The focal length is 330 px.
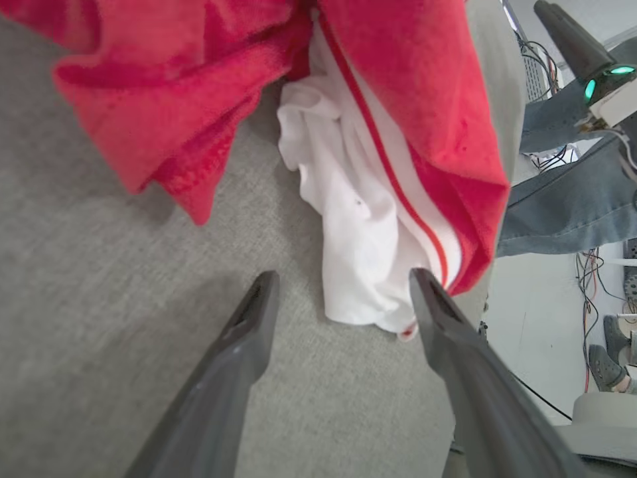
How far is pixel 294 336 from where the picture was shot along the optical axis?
12.8cm

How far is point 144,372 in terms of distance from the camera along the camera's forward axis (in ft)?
0.329

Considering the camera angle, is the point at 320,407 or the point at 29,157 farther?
the point at 320,407

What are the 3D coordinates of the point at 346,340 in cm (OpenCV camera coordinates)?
(1.2, 4.4, 14.5)

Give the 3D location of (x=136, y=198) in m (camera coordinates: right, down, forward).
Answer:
(-0.055, -0.012, 0.103)

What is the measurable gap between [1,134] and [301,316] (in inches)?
4.12

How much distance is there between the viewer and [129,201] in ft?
0.336

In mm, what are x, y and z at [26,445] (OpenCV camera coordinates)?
(-73, 51, 84)

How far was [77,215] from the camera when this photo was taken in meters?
0.095

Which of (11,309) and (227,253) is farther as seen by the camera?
(227,253)

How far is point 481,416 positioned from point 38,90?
0.446 feet

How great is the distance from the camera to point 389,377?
0.162 metres

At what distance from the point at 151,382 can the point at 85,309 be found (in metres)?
0.028

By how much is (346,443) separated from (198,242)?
0.348 feet

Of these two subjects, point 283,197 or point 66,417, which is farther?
point 283,197

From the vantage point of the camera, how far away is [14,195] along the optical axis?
0.290 feet

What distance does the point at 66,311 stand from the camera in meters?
0.092

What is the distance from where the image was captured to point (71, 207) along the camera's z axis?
0.311 ft

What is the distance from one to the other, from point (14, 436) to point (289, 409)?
0.078 m

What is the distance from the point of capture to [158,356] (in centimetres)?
10.3
